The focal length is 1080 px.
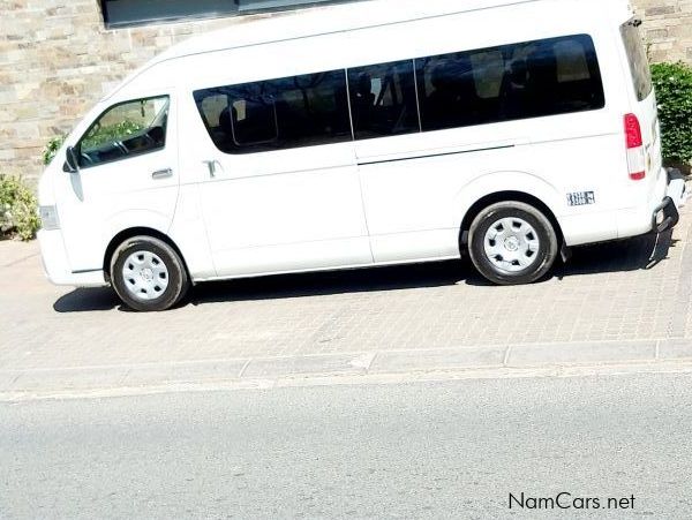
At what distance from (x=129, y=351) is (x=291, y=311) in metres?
1.42

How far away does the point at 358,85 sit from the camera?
8.98 m

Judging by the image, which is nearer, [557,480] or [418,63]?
[557,480]

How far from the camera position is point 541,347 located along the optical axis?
7348 millimetres

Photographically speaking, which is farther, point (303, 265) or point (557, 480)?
point (303, 265)

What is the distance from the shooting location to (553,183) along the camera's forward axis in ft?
28.6

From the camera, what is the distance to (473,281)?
9430mm

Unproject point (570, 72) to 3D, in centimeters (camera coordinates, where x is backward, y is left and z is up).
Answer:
(-855, -178, 149)

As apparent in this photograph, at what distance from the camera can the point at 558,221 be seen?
8.82 metres

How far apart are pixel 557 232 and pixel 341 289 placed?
2.07m

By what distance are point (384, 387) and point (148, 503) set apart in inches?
80.4

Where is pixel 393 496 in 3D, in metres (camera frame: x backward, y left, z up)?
(-5.38, -0.24, -1.18)

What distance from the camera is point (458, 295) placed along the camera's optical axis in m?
9.02

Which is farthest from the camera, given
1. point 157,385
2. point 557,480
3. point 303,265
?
point 303,265

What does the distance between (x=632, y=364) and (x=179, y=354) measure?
11.5ft

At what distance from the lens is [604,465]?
5434 millimetres

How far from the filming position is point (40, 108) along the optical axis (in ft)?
49.5

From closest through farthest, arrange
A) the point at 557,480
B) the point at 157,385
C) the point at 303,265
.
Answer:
the point at 557,480 < the point at 157,385 < the point at 303,265

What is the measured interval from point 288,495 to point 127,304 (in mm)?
4869

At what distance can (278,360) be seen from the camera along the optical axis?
7906mm

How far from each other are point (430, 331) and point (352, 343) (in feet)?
1.96

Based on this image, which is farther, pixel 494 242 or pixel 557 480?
pixel 494 242

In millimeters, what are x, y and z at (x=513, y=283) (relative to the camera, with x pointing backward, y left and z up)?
(-9031, -1408, -194)
